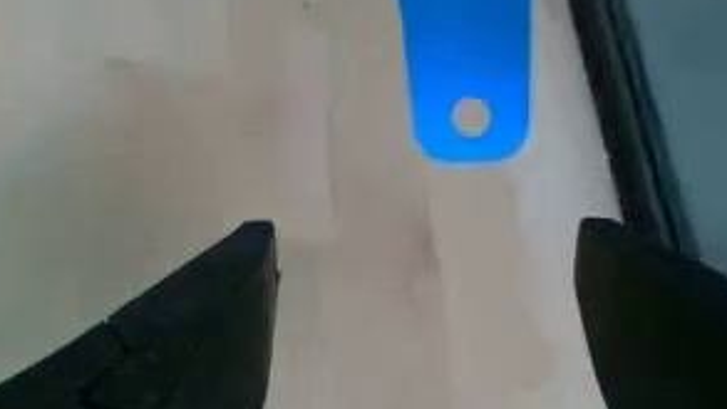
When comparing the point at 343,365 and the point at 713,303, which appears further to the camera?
the point at 343,365

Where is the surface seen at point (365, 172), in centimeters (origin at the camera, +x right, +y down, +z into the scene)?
(0.1, -1.4, 33.3)

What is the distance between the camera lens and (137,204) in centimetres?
27.9

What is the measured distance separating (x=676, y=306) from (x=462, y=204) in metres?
0.270

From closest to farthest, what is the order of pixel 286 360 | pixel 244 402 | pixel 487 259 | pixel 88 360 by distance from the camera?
pixel 88 360 → pixel 244 402 → pixel 286 360 → pixel 487 259

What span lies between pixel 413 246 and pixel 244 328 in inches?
9.65

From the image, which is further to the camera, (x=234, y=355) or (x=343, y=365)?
(x=343, y=365)

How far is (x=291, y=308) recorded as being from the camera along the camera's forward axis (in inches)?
11.47

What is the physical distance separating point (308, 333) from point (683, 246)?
0.612 ft

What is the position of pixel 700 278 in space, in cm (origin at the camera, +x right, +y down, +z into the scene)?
(3.6, 0.8, 8.7)

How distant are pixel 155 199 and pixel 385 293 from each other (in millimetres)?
94

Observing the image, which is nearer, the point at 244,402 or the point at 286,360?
the point at 244,402

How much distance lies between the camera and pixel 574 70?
0.429 metres

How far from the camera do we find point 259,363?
9.5 cm

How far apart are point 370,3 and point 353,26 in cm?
2.0

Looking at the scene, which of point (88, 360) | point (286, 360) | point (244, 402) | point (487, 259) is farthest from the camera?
point (487, 259)

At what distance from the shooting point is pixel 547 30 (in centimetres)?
43.1

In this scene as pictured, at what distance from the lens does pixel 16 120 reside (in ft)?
0.882

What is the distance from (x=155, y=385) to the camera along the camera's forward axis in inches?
2.51

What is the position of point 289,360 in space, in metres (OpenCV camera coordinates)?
(-0.026, 0.053, 0.283)

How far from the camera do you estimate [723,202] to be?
69.91 inches

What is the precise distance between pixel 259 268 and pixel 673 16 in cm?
214.9

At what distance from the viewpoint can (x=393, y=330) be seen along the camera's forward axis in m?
0.309
